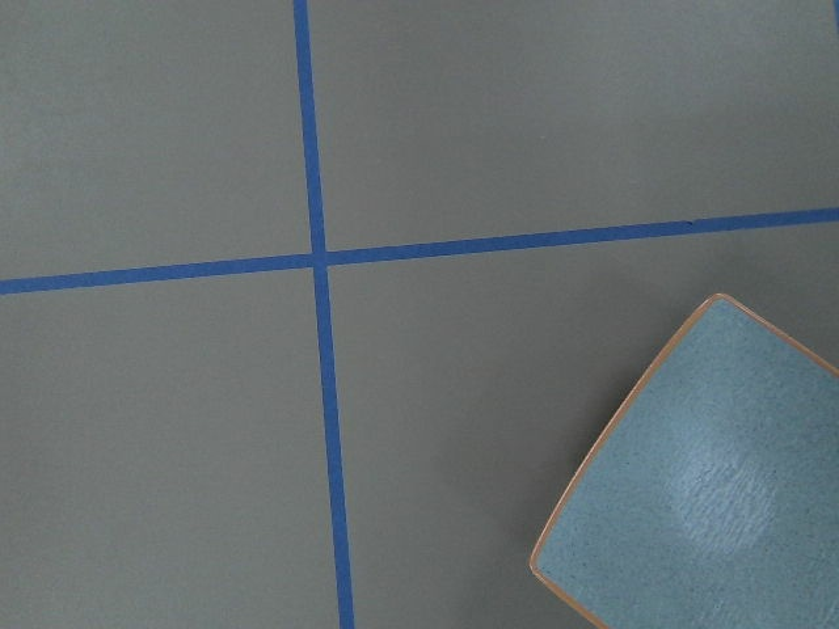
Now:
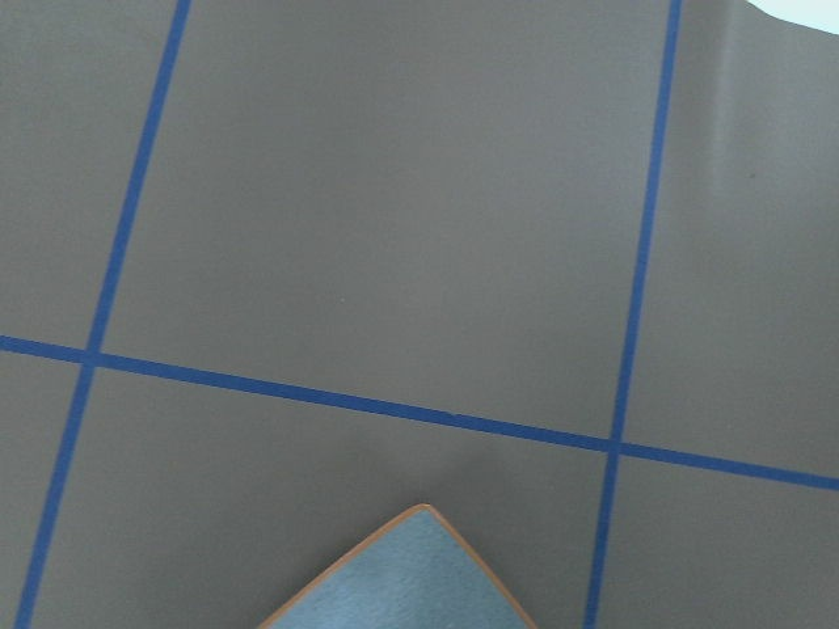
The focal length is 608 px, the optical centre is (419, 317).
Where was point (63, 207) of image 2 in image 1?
[247, 122]
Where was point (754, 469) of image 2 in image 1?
out of view
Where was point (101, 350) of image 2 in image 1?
[327, 249]
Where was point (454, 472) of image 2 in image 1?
[709, 279]
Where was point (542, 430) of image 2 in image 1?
[787, 213]
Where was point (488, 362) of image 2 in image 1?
[711, 159]
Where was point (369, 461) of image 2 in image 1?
[619, 290]
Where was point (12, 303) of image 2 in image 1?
[230, 227]
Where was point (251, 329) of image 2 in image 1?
[462, 190]
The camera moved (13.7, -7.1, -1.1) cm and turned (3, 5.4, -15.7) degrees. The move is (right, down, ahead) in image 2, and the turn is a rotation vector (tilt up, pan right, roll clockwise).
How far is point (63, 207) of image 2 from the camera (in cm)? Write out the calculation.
Same point in image 1: (247, 122)
Lens distortion: small
Without the rotation = (247, 122) rotated by (-3, -5.4, 15.7) degrees = (244, 104)
Disparity in x = 244 - 63 = 181 px
Pixels from centre = 244 - 419 = -175 px
Depth = (focal length * move right - pixels from centre * move ahead) / disparity = (608 * 13.7 - (-175) * (-1.1)) / 181 = (8329.6 - 192.5) / 181 = 8137.1 / 181 = 45.0 cm
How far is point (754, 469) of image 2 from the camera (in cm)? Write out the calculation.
Same point in image 1: out of view, so can't triangulate
Estimated depth ≈ 50.0 cm
